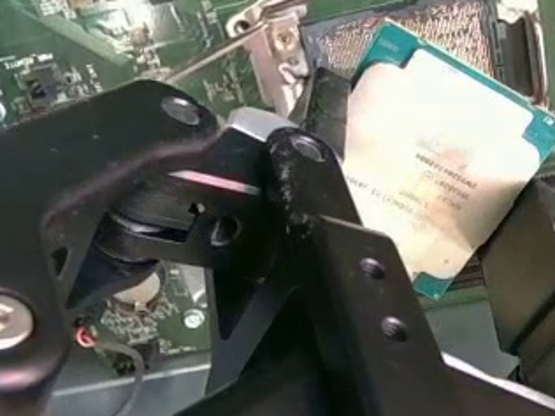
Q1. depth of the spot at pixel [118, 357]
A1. ~28.7 centimetres

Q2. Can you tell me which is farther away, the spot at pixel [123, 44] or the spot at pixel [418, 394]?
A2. The spot at pixel [123, 44]

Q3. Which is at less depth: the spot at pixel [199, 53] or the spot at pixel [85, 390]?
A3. The spot at pixel [199, 53]

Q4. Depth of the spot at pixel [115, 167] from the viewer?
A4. ~9.1 centimetres

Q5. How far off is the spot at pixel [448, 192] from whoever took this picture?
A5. ~14.5 centimetres

